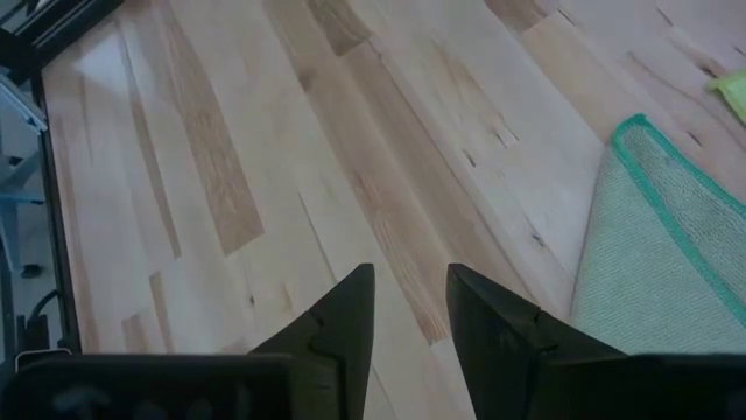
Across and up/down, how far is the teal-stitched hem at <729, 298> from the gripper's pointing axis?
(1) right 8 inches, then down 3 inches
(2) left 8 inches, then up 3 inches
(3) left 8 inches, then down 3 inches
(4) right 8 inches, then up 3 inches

1

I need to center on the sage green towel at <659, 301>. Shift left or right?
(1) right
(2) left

1

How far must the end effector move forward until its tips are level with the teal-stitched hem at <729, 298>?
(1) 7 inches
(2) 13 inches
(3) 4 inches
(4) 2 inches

3

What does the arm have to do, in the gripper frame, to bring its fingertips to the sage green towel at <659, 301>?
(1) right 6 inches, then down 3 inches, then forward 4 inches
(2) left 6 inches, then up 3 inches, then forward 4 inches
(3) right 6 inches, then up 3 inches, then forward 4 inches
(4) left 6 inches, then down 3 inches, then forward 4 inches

1

